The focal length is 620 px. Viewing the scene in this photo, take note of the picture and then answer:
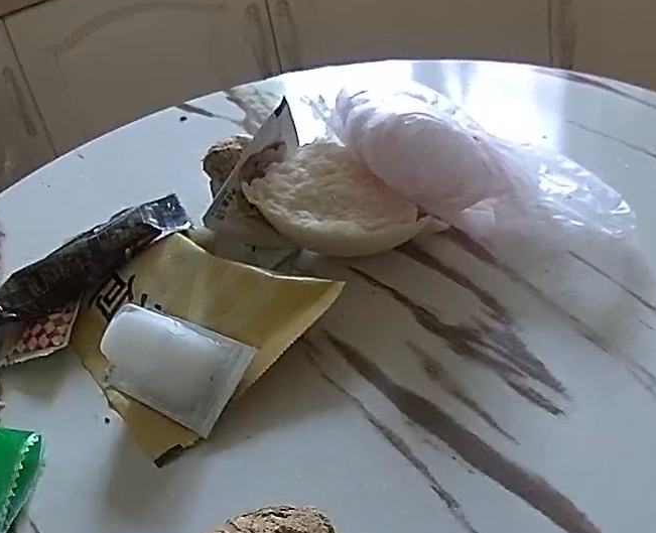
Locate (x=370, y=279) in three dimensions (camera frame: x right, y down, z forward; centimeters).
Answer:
(1.5, 0.4, 22.2)

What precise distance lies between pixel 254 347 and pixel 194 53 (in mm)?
837

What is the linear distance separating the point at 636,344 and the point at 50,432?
192mm

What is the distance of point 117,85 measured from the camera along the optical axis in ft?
3.093

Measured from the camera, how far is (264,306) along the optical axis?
7.50 inches

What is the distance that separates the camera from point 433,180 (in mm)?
203

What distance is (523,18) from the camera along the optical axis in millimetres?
865

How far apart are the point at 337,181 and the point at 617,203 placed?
0.353 ft

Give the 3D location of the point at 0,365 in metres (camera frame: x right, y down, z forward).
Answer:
(-0.124, 0.033, 0.211)

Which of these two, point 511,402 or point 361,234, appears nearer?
point 511,402

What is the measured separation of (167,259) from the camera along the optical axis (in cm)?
21.3

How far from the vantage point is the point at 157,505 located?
0.504ft

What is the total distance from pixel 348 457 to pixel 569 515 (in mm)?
61

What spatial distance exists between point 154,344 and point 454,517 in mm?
94

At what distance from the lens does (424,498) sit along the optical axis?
0.148 m

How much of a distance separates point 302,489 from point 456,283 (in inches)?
3.77

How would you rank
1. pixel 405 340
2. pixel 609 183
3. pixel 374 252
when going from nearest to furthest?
pixel 405 340 < pixel 374 252 < pixel 609 183

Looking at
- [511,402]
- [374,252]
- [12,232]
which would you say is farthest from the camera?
[12,232]

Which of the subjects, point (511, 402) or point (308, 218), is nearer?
point (511, 402)

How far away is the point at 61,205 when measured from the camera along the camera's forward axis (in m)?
0.317

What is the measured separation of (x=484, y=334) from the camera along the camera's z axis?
0.636ft

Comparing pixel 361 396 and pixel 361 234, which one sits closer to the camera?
pixel 361 396

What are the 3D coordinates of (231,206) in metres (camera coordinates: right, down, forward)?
(-0.033, -0.022, 0.217)
